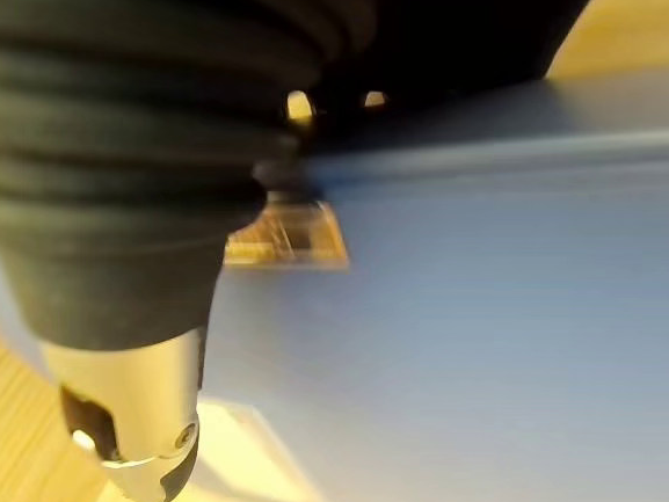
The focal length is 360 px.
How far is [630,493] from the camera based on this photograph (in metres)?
0.14

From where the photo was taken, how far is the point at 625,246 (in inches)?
2.46

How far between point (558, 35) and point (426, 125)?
3.88 inches

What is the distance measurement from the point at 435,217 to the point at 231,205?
36 millimetres

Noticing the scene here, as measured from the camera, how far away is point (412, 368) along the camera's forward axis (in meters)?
0.12

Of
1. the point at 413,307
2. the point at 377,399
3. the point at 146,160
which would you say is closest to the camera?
the point at 146,160

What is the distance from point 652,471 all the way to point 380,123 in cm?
16.4

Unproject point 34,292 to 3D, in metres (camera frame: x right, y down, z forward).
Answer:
(-0.053, 0.007, 0.063)

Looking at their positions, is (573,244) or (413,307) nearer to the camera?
(573,244)

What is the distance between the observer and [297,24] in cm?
6.4

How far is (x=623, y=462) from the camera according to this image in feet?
0.44

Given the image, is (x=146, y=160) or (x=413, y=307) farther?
(x=413, y=307)

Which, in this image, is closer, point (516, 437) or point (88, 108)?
point (88, 108)

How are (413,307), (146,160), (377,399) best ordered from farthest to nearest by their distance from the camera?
(377,399)
(413,307)
(146,160)

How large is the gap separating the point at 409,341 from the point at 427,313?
0.03 m

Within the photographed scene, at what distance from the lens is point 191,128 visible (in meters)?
0.06

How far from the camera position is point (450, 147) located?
0.203 ft

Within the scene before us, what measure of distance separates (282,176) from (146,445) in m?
0.07

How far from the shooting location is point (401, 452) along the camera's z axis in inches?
6.02

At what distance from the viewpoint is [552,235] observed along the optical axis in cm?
6.3

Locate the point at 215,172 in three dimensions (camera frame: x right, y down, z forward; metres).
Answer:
(-0.020, -0.013, 0.063)

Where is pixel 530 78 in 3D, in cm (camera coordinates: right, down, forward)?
(6.2, -5.4, 12.1)
